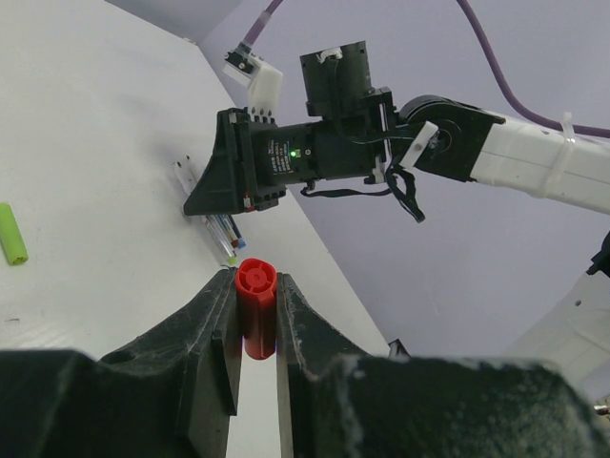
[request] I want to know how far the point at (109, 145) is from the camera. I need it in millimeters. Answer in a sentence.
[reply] The distance from the camera to the point at (109, 145) is 397 mm.
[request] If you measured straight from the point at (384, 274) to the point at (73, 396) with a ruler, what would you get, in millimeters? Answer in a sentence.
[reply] Measured in 3D, the distance from the point at (384, 274) to the point at (73, 396) is 775 mm.
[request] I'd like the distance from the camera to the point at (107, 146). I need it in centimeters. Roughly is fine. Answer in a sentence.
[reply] In camera coordinates, the point at (107, 146) has a depth of 40 cm.
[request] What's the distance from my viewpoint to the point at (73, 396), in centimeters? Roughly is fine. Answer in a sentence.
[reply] The camera sees the point at (73, 396) at a depth of 3 cm.
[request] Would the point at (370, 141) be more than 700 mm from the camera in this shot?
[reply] no
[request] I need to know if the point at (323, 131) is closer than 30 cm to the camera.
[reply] no
